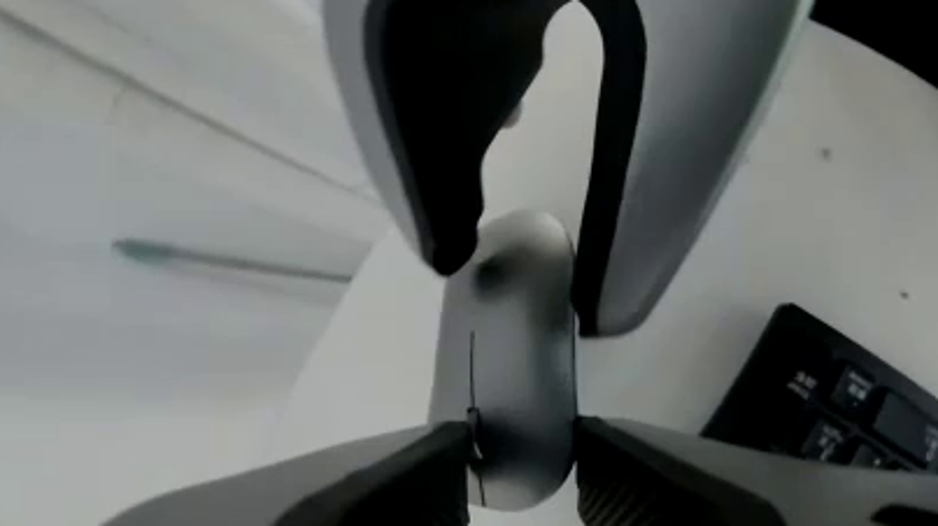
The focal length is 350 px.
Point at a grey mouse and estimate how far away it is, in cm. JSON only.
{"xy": [515, 338], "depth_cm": 10.7}
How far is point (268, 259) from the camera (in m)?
0.701
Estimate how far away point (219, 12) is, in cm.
27.1
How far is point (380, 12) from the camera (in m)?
0.083
